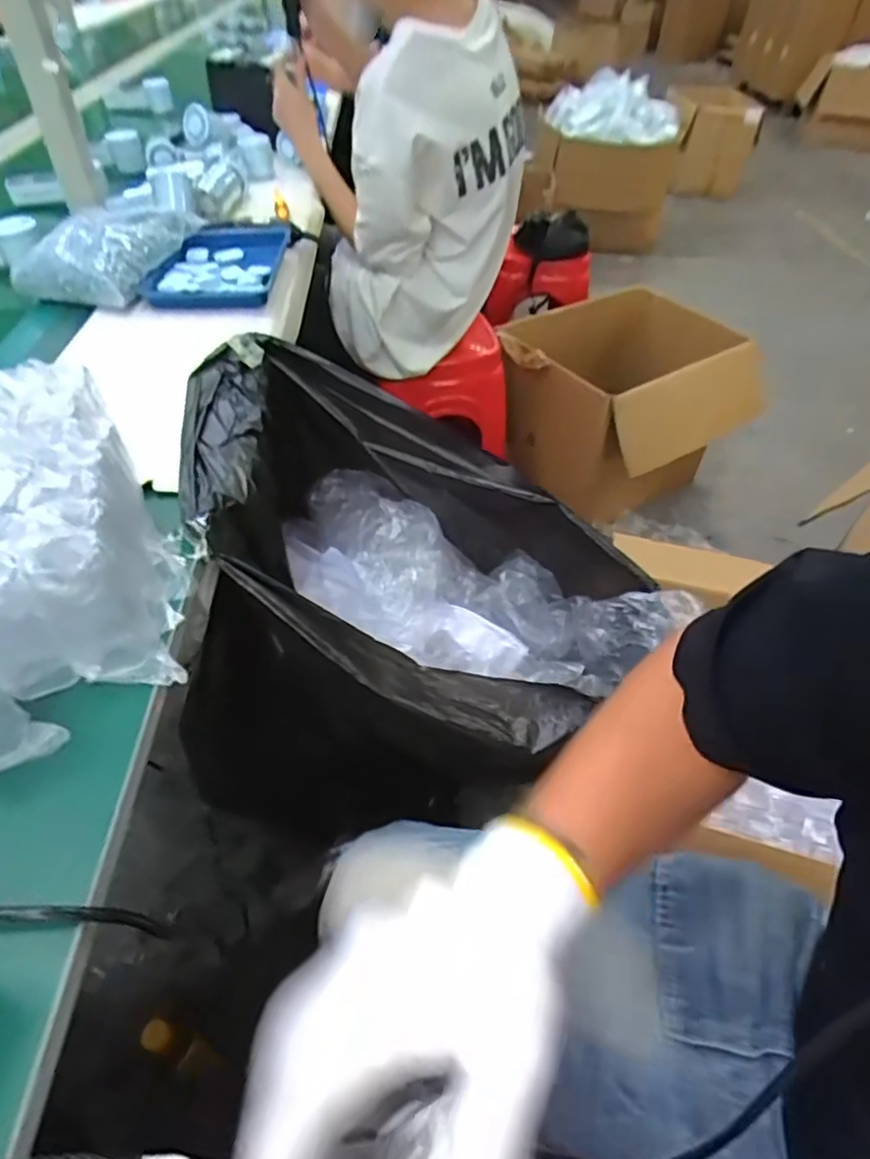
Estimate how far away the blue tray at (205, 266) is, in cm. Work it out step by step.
Opposite edges: (147, 276), (277, 274)
Real size ≈ 17.6 cm
Apparent size = sqrt((277 - 147)^2 + (276 - 274)^2) = 130 px
Focal length ≈ 630 px
Distance from the camera = focal length * real size / apparent size = 630 * 17.6 / 130 = 85.3 cm
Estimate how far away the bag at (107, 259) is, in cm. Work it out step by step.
Opposite edges: (10, 277), (202, 221)
Real size ≈ 25.8 cm
Apparent size = sqrt((202 - 10)^2 + (277 - 221)^2) = 200 px
Distance from the camera = focal length * real size / apparent size = 630 * 25.8 / 200 = 81.3 cm
